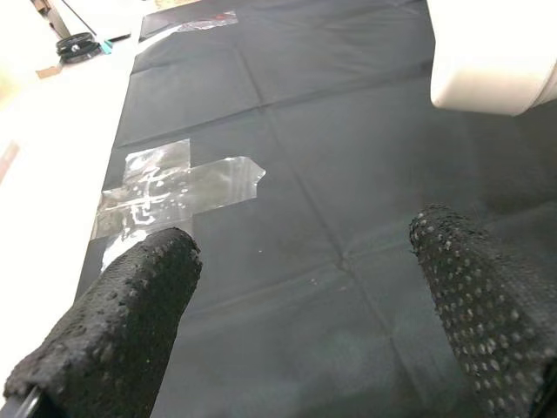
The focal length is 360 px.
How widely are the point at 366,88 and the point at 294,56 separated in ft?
0.415

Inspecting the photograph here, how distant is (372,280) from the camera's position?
180 millimetres

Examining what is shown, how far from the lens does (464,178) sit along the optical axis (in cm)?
22.0

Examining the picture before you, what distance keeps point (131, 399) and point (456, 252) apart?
6.9cm

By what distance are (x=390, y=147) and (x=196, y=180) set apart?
0.148 meters

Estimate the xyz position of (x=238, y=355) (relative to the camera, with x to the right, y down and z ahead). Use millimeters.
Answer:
(-20, 70, 166)

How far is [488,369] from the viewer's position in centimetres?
6.6

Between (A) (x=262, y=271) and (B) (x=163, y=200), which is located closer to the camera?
(A) (x=262, y=271)

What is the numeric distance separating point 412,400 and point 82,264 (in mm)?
215

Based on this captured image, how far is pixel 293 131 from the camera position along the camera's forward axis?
0.296 metres

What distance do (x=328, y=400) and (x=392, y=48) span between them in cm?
36.8

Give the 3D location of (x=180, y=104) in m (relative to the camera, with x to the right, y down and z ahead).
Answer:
(-0.107, -0.111, 0.375)

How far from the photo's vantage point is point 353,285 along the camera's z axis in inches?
7.08

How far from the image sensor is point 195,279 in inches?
3.80

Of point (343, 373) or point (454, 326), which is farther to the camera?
point (343, 373)

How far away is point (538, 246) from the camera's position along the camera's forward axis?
17.7cm

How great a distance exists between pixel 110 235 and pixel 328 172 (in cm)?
16.1

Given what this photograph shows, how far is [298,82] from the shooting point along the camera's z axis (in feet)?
1.192

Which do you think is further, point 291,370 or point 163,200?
point 163,200

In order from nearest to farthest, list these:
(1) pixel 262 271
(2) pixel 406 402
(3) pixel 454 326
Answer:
(3) pixel 454 326 → (2) pixel 406 402 → (1) pixel 262 271

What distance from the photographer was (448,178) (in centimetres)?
22.2

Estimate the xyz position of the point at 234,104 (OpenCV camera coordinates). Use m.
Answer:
(-0.047, -0.104, 0.353)

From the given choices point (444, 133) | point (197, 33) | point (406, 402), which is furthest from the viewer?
point (197, 33)
